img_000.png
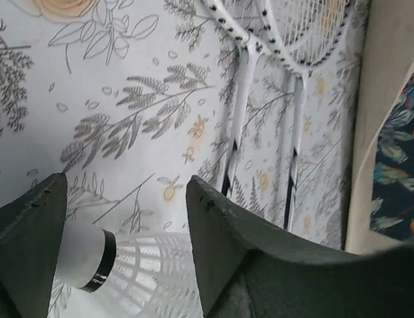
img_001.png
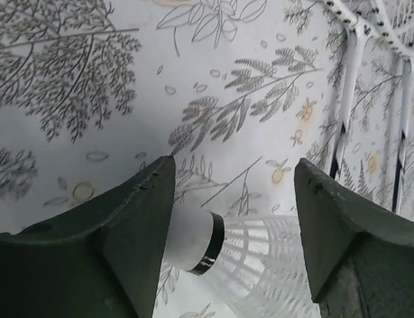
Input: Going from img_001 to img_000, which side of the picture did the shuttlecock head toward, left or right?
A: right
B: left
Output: B
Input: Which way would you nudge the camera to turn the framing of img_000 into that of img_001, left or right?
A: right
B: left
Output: B
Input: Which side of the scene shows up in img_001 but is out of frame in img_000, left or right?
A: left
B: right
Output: A
